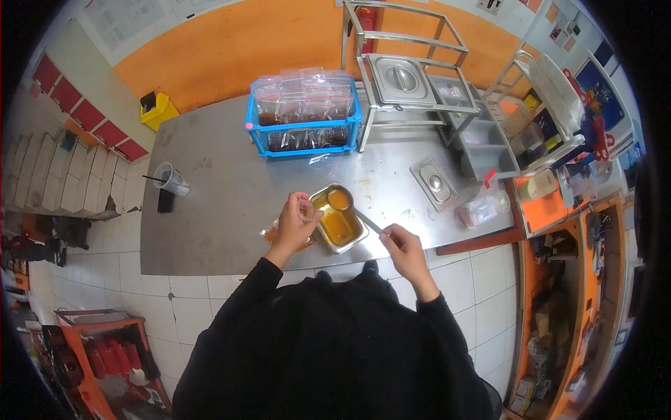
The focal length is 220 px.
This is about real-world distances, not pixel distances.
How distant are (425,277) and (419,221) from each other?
0.33 m

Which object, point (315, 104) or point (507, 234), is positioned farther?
point (507, 234)

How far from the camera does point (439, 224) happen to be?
624mm

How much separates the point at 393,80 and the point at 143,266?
1.05 metres

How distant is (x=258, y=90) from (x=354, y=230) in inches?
19.49

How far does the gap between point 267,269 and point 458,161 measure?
0.73 meters

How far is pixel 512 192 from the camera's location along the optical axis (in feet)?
2.02

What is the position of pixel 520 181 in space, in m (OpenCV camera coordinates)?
(0.838, -0.115, 0.607)

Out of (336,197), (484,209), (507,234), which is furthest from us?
(507,234)

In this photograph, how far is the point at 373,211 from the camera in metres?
0.64

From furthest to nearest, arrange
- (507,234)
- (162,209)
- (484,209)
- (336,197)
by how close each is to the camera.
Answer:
(507,234) → (162,209) → (484,209) → (336,197)

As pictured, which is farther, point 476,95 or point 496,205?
point 476,95

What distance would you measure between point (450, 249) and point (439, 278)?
0.35 meters

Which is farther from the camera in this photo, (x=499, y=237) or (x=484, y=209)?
(x=499, y=237)

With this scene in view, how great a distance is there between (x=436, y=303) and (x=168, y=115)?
2299 millimetres

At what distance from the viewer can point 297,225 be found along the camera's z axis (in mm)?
434

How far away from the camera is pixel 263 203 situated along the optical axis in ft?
2.15

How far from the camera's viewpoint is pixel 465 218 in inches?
23.15

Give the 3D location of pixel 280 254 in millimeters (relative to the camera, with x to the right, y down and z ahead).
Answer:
(-85, 94, 430)

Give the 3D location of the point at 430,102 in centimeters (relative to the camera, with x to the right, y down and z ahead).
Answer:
(28.5, -28.1, 46.2)

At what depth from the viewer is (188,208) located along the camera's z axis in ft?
2.14

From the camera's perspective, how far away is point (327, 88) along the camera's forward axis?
54.4cm

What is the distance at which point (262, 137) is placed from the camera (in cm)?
64.8
